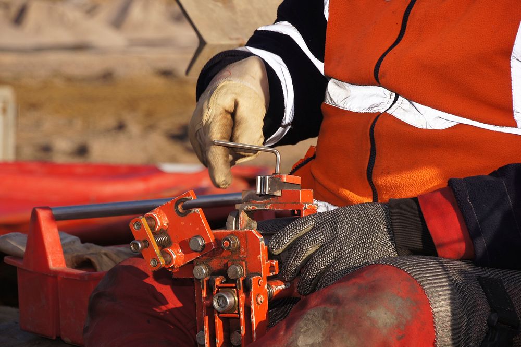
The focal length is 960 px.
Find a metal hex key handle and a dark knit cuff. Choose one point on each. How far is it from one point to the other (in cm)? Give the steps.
Metal hex key handle: at (252, 148), depth ≈ 136.1 cm
Dark knit cuff: at (410, 228), depth ≈ 124.5 cm
Offset across the image ≈ 23.1 cm
Depth offset = 136.1 - 124.5 = 11.6 cm
Distance = √(offset across the image² + depth offset²) = √(23.1² + 11.6²) = 25.8 cm
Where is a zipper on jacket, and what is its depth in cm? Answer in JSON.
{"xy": [374, 152], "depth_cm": 140.5}
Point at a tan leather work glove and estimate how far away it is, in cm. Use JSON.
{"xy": [231, 117], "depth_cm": 148.3}
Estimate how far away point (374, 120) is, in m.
1.414
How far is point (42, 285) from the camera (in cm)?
167.6
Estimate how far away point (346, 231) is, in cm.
124.5
